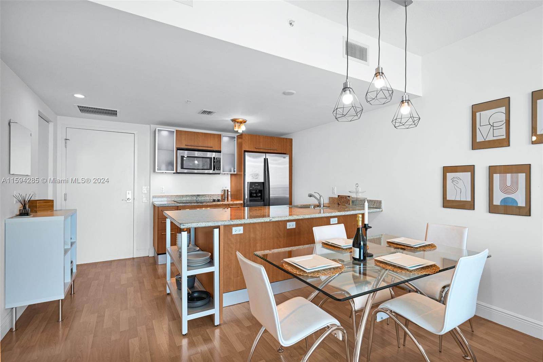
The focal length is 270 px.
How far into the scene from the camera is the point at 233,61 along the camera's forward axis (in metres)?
2.28

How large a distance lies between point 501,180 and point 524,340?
1334mm

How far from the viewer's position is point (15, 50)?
6.82 ft

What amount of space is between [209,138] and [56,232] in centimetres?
296

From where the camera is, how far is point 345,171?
4.24m

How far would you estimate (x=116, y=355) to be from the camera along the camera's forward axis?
199cm

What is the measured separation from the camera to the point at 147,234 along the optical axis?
4.76 meters

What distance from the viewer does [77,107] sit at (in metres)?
3.66

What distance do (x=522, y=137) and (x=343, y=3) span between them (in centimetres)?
191

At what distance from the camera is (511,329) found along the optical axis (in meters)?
2.38

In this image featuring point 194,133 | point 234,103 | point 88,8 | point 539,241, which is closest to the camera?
point 88,8

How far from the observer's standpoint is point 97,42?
1957mm

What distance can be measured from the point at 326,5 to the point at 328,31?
0.22m

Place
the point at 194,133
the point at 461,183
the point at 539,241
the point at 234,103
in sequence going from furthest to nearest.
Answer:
the point at 194,133 > the point at 234,103 > the point at 461,183 > the point at 539,241

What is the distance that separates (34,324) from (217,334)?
66.5 inches

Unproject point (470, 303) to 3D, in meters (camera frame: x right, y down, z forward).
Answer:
(1.19, 0.73, 1.63)

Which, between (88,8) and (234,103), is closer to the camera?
(88,8)

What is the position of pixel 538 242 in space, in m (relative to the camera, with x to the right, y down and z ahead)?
(2.23, 0.52, 2.27)

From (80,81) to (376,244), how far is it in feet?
10.6

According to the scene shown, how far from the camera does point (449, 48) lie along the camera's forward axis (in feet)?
9.48

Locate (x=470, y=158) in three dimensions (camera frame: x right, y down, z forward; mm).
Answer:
(1988, -224, 2717)

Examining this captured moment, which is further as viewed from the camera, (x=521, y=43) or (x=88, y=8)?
(x=521, y=43)

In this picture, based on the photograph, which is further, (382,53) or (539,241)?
(382,53)
